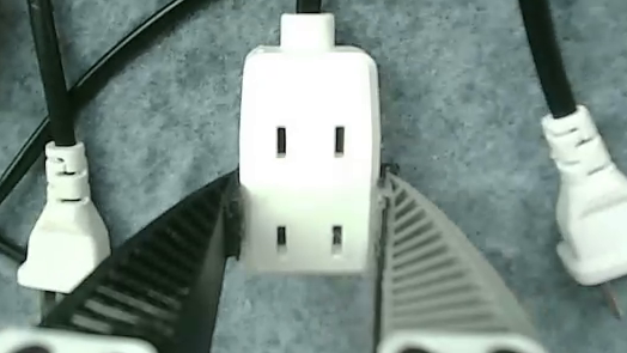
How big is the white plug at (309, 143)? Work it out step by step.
Real size ≈ 5.5 cm
Opposite edges: (309, 14), (309, 273)
Size in the image = 273 - 14 = 259 px
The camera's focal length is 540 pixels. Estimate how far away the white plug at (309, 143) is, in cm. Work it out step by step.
Distance from the camera = focal length × real size / size in the image = 540 × 5.5 / 259 = 11.5 cm
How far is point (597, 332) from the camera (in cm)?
13.8
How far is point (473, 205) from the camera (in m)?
0.132
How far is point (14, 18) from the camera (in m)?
0.132
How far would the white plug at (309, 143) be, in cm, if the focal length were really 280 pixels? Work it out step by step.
Distance from the camera = focal length × real size / size in the image = 280 × 5.5 / 259 = 5.9 cm
